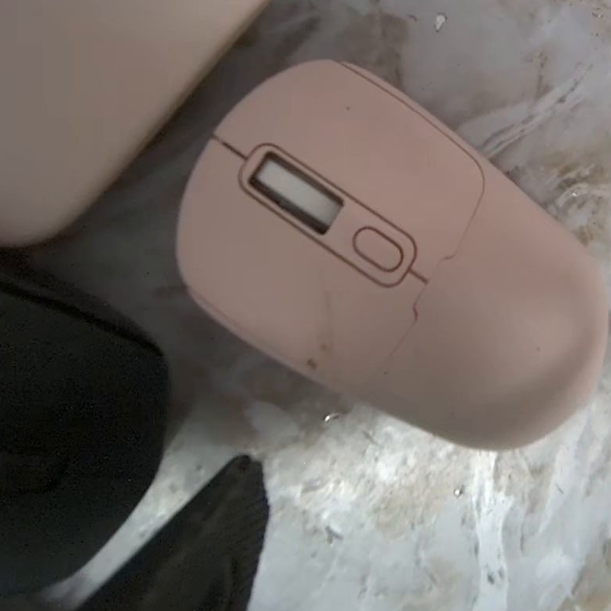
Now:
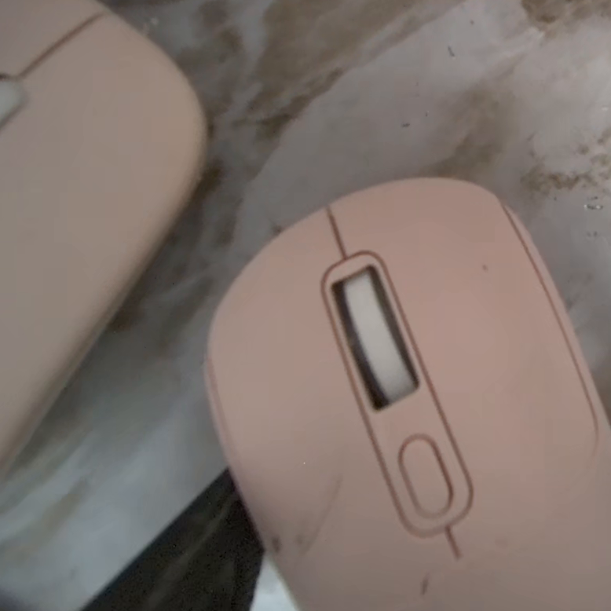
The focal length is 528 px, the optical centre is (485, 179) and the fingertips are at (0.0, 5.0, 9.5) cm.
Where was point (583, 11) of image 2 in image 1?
out of view
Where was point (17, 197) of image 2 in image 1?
out of view
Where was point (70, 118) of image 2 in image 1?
out of view
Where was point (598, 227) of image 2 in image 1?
[598, 30]
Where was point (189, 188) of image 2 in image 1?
out of view
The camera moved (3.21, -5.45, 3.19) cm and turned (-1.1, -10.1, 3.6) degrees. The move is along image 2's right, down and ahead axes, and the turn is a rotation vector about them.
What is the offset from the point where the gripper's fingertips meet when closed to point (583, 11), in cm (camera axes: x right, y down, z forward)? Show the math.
In image 1: out of view, so can't triangulate
Depth ≈ 10.8 cm
Right of the camera ≈ 2.0 cm
Down from the camera ≈ -3.2 cm
Offset = (right, down, depth) − fingertips = (2.0, -3.2, 10.8) − (0.0, 5.0, 9.5) = (2.0, -8.2, 1.3) cm
Would the fingertips close on that exact spot? no
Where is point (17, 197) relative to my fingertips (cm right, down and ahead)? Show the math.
In image 1: out of view, so can't triangulate
Depth ≈ 8.0 cm
Right of the camera = (x − centre x) × depth ÷ focal length = (17 − 485) × 8.0 ÷ 528 = -7.1 cm
Down from the camera = (y − centre y) × depth ÷ focal length = (197 − 179) × 8.0 ÷ 528 = 0.3 cm
Offset = (right, down, depth) − fingertips = (-7.1, 0.3, 8.0) − (0.0, 5.0, 9.5) = (-7.1, -4.7, -1.5) cm
Would the fingertips close on that exact spot? no
